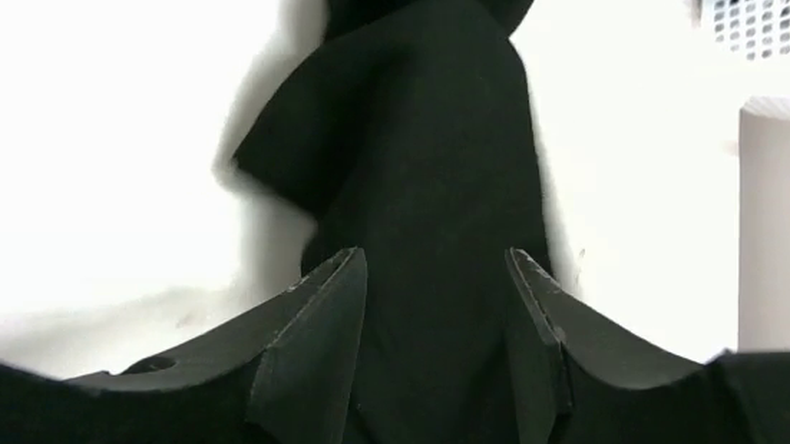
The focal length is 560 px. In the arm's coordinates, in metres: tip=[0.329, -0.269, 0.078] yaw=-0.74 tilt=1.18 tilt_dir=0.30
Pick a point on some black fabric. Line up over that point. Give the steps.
Black fabric: at (396, 135)
Spot straight below the gripper: (291, 254)
Error right in the picture ≈ 0.025 m
Error up in the picture ≈ 0.041 m
Picture right, in the arm's axes = (cos(yaw), sin(yaw)) = (cos(-0.74), sin(-0.74)) = (0.738, -0.674)
Picture up, in the arm's axes = (-sin(yaw), cos(yaw)) = (0.674, 0.738)
Move = error right × picture right + error up × picture up = 0.025 × (0.738, -0.674) + 0.041 × (0.674, 0.738) = (0.046, 0.013) m
Target = tip + move = (0.329, -0.269) + (0.046, 0.013) = (0.375, -0.256) m
Length of the move = √(0.046² + 0.013²) = 0.048 m
Lined up to begin with (within 0.02 m)? 0.048 ≥ 0.02, so no
